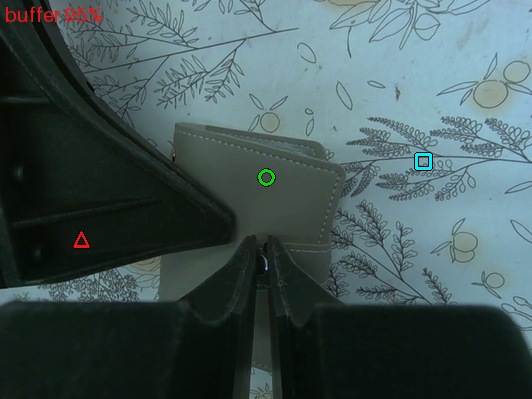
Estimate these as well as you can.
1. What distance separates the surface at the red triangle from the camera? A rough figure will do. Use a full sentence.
The surface at the red triangle is at a depth of 128 millimeters.
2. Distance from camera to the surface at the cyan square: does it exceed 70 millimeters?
Yes
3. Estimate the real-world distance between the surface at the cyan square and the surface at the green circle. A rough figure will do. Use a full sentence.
The straight-line distance between the surface at the cyan square and the surface at the green circle is 67 millimeters.
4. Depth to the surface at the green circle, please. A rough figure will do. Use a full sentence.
From the viewpoint of this photo, the surface at the green circle is 148 millimeters away.
